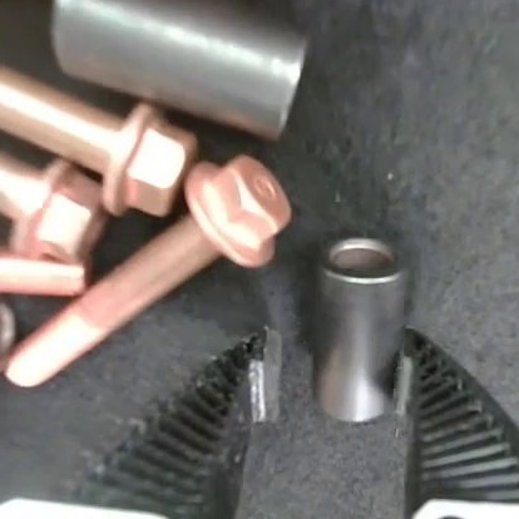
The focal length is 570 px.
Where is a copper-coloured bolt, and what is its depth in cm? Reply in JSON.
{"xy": [237, 202], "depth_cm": 10.4}
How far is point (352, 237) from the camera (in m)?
0.118
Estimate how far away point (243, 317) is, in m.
0.133
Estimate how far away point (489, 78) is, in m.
0.101
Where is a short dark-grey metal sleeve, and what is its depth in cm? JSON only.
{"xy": [148, 36], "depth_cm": 9.1}
